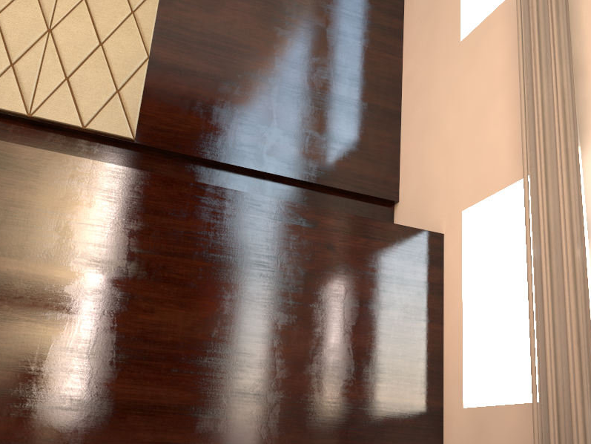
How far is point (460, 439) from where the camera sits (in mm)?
3458

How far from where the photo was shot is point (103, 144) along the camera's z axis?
4.11 meters

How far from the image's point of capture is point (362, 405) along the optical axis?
3.50 meters

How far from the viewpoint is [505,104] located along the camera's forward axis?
12.0 feet

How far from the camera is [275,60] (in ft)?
15.3

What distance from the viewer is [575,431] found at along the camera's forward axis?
8.44 feet

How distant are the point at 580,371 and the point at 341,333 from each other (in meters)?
1.32

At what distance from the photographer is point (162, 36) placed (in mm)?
4402

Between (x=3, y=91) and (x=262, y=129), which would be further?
(x=262, y=129)

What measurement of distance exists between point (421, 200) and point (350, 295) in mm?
1046

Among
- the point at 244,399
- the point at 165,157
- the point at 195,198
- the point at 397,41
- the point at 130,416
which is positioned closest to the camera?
the point at 130,416

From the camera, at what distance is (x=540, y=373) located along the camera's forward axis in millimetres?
2879

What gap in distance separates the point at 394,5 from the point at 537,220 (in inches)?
108

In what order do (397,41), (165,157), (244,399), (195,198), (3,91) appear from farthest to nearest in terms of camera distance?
(397,41)
(165,157)
(3,91)
(195,198)
(244,399)

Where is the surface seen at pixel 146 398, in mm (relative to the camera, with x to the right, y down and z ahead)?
(-702, 832, 3130)

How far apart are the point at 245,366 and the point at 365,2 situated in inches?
123

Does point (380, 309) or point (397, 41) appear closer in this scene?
point (380, 309)

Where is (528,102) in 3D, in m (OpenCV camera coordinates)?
(1.20, -0.62, 3.35)

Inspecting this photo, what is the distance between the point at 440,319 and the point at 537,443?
1145 millimetres

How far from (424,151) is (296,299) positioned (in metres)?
1.55

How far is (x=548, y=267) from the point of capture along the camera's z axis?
9.53ft

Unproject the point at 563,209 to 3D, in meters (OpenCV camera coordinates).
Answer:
(1.20, -0.05, 2.89)

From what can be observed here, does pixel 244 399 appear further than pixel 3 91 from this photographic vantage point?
No
